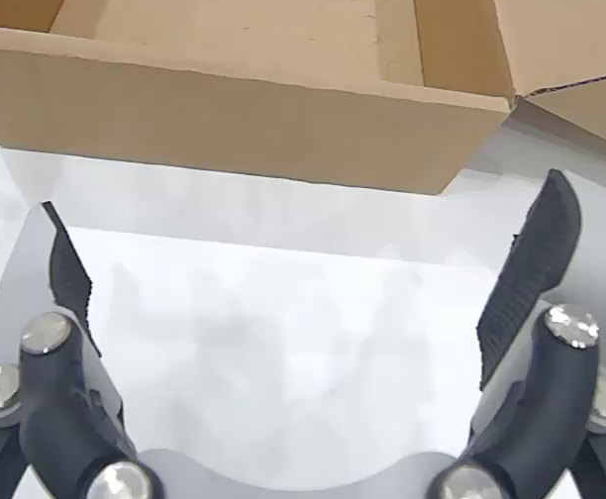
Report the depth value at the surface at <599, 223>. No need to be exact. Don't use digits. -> Eight centimetres
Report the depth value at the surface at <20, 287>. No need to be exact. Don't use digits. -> Nine centimetres
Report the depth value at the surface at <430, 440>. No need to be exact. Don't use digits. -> Twenty centimetres
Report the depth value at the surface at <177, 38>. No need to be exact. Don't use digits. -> Twenty-four centimetres
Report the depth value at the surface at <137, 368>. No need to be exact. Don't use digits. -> Eighteen centimetres
